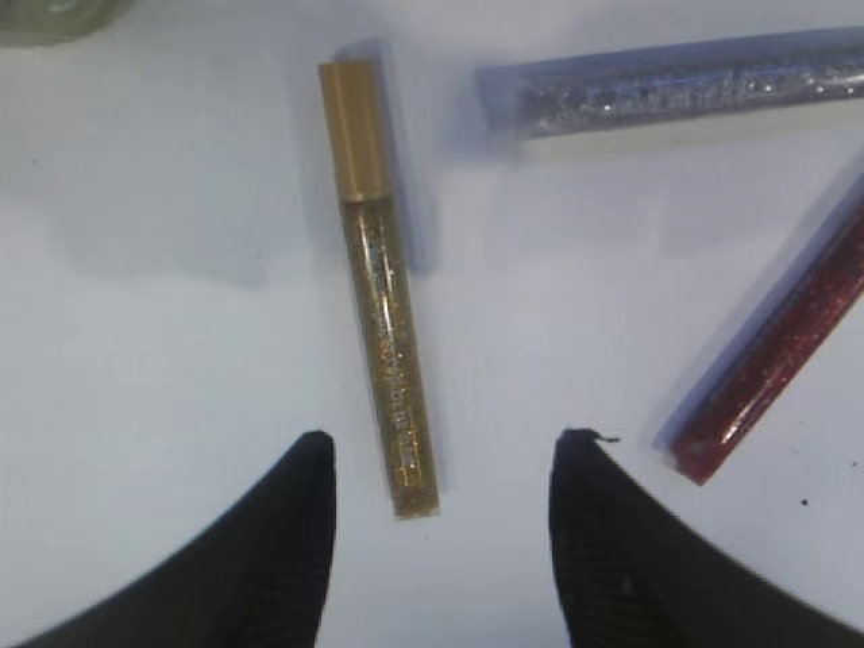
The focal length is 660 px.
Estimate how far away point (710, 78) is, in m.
0.165
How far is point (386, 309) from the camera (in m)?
0.174
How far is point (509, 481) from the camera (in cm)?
20.8
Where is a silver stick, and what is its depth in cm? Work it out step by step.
Position in the image: (675, 92)
Edges: (668, 46), (676, 120)
Apparent size = sqrt((676 - 668)^2 + (120 - 46)^2) = 74 px
True size: about 1.9 cm
Depth = focal length * true size / apparent size = 660 * 1.9 / 74 = 16.9 cm
